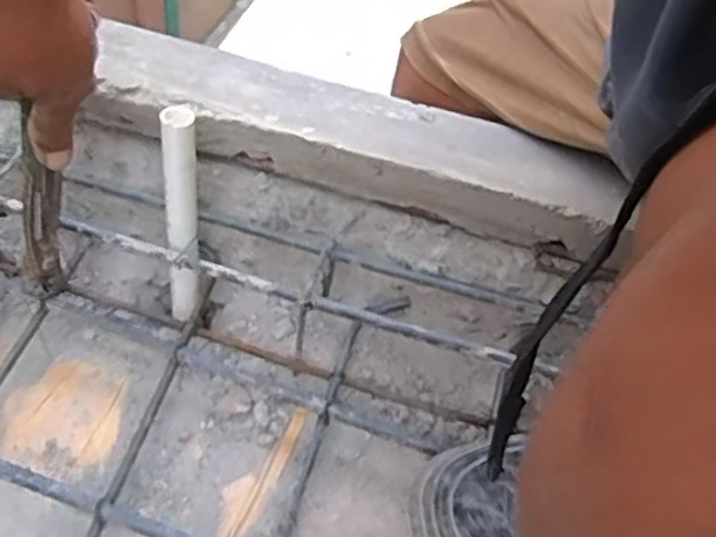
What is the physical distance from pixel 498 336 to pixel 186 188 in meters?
0.257

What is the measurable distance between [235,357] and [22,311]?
0.177 m

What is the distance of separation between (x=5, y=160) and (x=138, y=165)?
0.379 ft

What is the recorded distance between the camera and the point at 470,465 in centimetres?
46.4

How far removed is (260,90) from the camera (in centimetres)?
54.0

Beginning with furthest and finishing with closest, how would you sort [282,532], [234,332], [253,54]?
[253,54], [234,332], [282,532]

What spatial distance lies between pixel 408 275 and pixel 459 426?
0.119 m

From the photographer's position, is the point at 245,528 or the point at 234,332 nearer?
the point at 245,528

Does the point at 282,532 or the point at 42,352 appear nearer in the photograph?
the point at 282,532

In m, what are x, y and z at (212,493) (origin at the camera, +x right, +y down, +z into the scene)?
(-0.100, 0.153, 0.504)

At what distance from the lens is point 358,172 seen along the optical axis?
520 mm

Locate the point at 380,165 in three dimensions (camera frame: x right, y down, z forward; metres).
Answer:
(0.016, -0.072, 0.512)

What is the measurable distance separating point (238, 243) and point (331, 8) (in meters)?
1.472

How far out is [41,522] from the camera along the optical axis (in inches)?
18.66

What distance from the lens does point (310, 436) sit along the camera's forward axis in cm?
54.0

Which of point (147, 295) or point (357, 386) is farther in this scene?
point (147, 295)

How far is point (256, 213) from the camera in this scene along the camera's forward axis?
558 mm

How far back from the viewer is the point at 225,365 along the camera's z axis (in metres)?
0.563

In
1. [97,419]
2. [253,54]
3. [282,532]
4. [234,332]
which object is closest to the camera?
[282,532]

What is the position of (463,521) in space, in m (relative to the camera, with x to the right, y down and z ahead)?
(0.062, 0.150, 0.448)

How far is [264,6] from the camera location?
181.5 centimetres

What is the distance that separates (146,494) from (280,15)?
156.2 cm

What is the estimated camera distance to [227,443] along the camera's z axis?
52.7 centimetres
